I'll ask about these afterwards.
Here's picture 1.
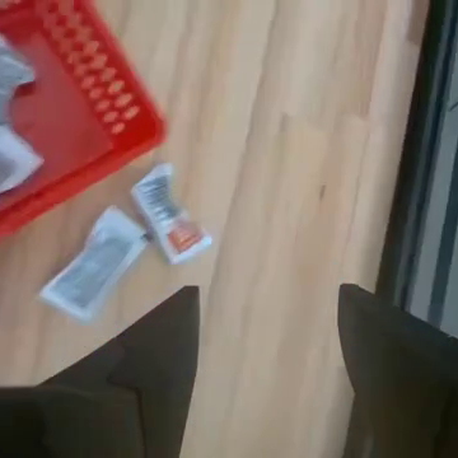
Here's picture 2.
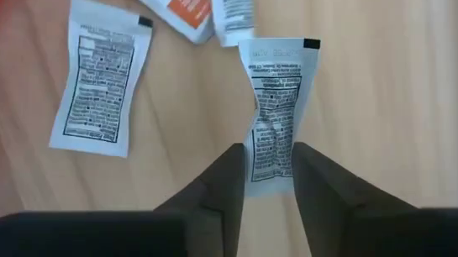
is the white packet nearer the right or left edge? Left.
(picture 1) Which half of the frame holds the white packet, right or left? Left.
